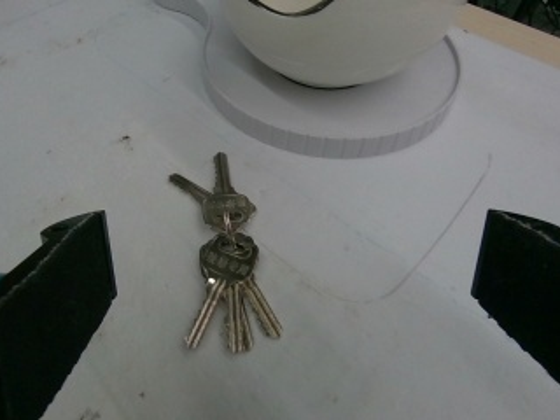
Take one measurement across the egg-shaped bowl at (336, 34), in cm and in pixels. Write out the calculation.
Physical size ≈ 9.9 cm
Opposite edges: (242, 43), (436, 43)
Apparent size = 436 - 242 = 194 px
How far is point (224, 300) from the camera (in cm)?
16.7
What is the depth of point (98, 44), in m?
0.277
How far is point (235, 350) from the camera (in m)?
0.154
